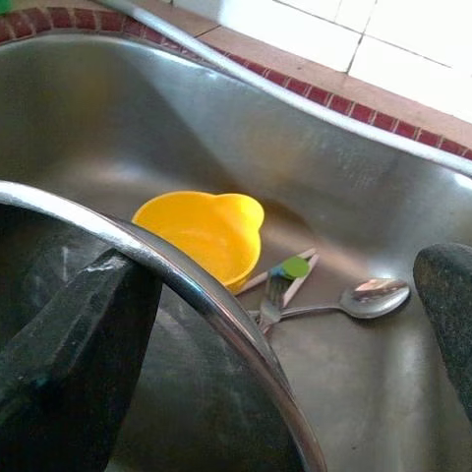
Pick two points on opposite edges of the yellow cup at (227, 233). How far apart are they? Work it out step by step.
Real span ≈ 9.2 cm
Endpoints: (167, 192), (260, 256)
Span in the image = √((260 - 167)² + (256 - 192)²) = 113 px
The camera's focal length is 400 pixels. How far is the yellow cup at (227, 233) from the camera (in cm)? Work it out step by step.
Depth = focal length × real span / span in the image = 400 × 9.2 / 113 = 32.6 cm
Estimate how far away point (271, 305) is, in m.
0.335
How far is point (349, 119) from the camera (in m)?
0.300
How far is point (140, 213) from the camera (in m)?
0.306
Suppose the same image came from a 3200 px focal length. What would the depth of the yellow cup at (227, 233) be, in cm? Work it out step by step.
Depth = focal length × real span / span in the image = 3200 × 9.2 / 113 = 260.5 cm
